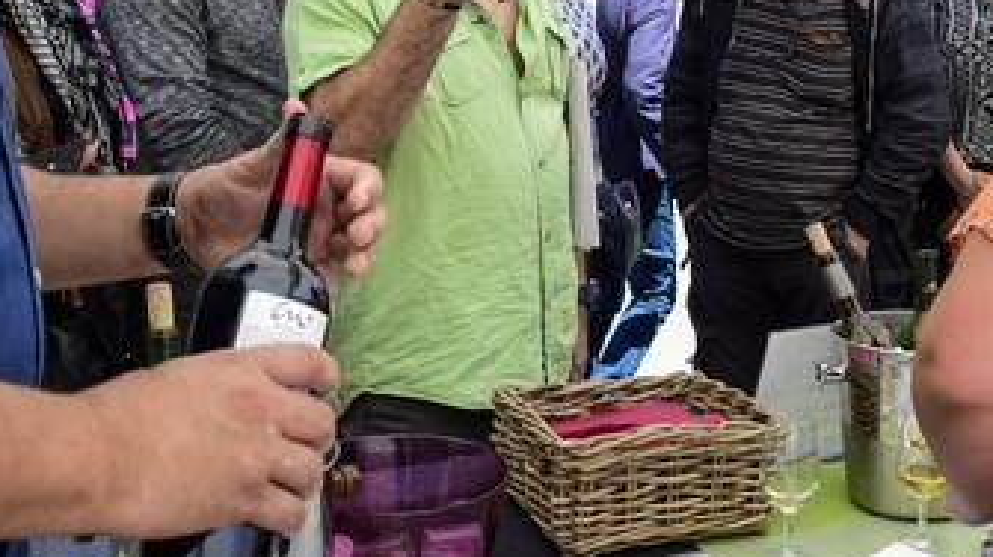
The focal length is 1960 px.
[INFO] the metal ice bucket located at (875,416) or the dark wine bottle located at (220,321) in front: dark wine bottle
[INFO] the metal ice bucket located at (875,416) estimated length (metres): 0.21
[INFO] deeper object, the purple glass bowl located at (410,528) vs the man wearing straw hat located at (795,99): man wearing straw hat
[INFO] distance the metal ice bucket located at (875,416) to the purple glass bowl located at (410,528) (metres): 0.52
